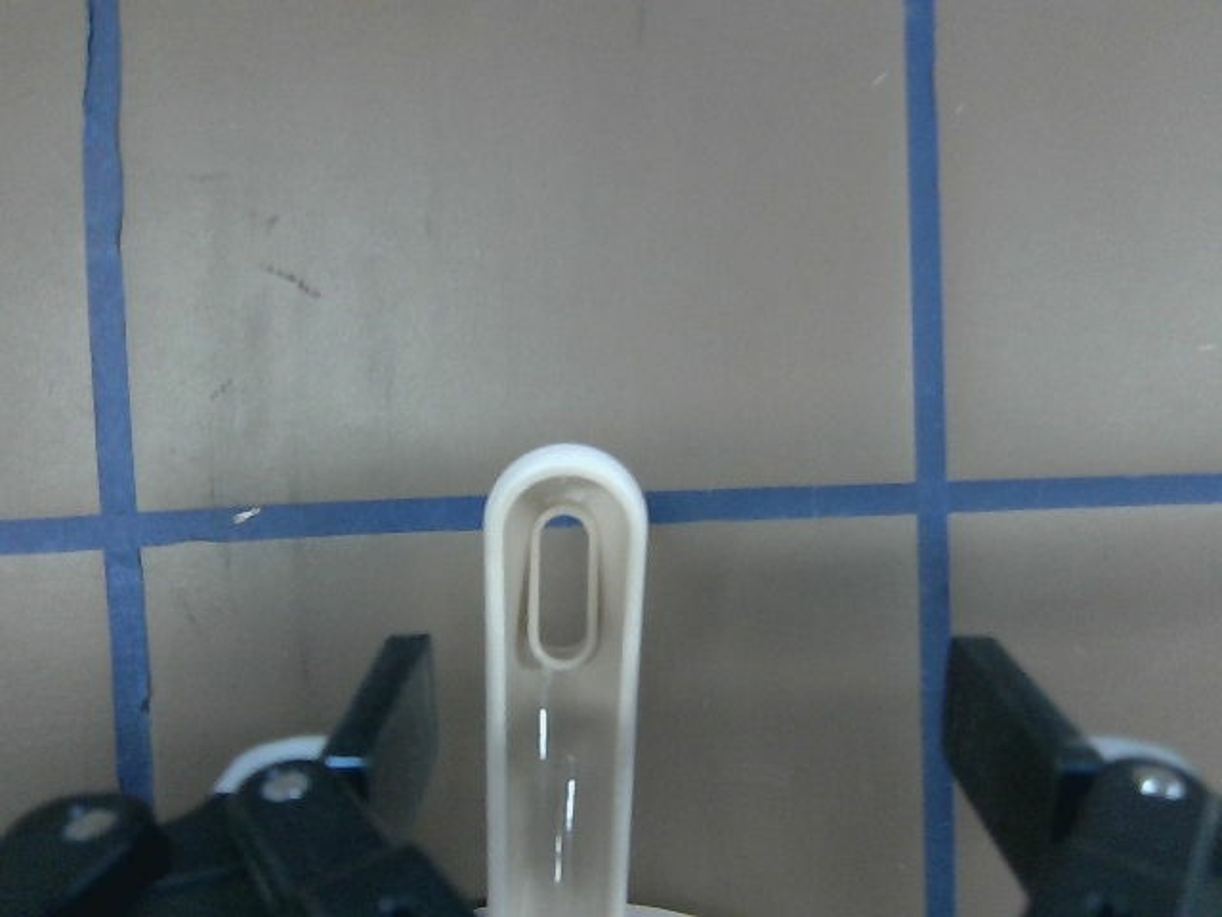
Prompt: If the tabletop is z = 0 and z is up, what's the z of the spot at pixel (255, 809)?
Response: Measured up from the tabletop, the spot at pixel (255, 809) is at 15.9 cm.

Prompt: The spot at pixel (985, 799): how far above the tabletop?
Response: The spot at pixel (985, 799) is 13.1 cm above the tabletop.

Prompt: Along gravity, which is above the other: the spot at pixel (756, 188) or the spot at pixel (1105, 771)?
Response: Of the spot at pixel (756, 188) and the spot at pixel (1105, 771), the spot at pixel (1105, 771) is higher.

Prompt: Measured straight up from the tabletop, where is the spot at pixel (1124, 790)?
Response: Measured up from the tabletop, the spot at pixel (1124, 790) is at 16.0 cm.

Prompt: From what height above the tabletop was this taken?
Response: The lens's height over the tabletop is 25.7 cm.

